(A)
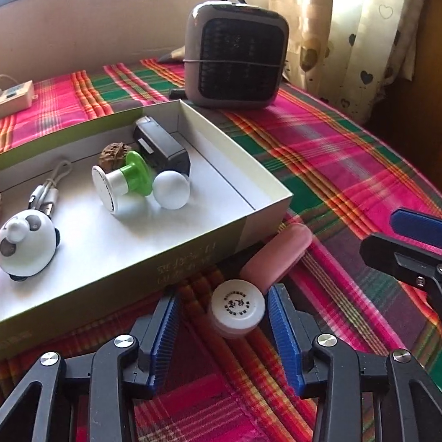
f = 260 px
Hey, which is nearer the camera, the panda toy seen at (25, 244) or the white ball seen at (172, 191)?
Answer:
the panda toy
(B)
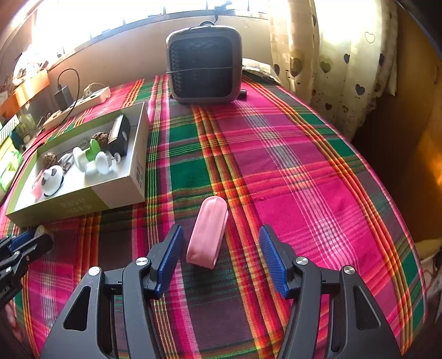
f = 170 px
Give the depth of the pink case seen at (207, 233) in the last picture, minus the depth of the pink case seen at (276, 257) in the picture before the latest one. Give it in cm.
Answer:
-3.0cm
